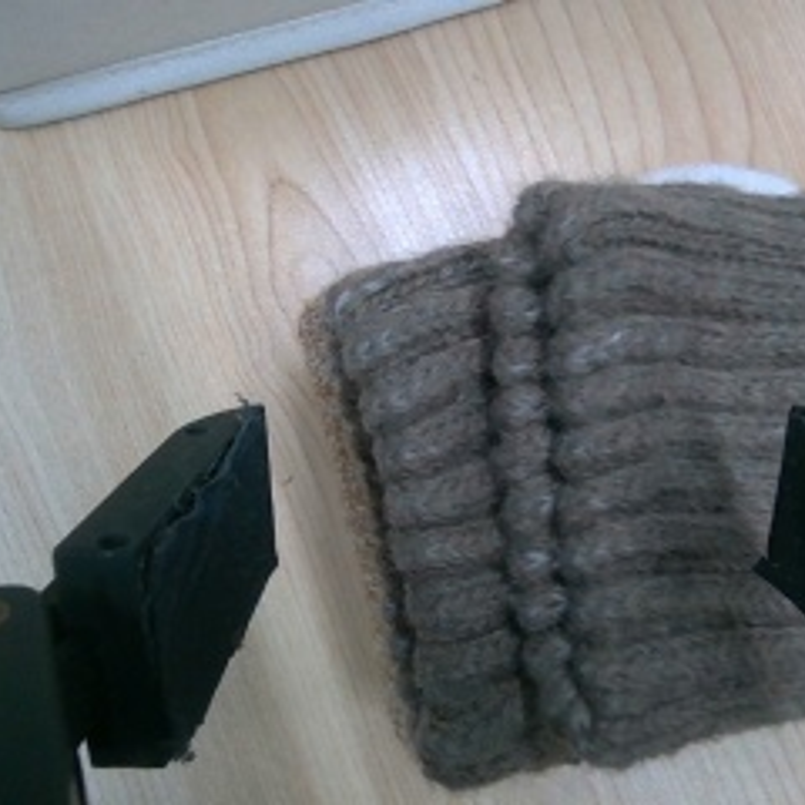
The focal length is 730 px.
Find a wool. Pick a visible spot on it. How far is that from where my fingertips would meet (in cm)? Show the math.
Where the fingertips would meet: at (519, 444), depth: about 11.2 cm
Wool: at (565, 367), depth: about 9.9 cm
Forward = object depth - fingertip depth = 9.9 - 11.2 = -1.3 cm
Right of the fingertips: about 0.5 cm
Down from the fingertips: about -1.1 cm
Total distance = sqrt(forward^2 + right^2 + down^2) = sqrt((-1.3)^2 + 0.5^2 + (-1.1)^2) = 1.8 cm
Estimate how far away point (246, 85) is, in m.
0.18
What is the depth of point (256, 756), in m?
0.17
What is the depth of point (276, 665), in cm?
16.8
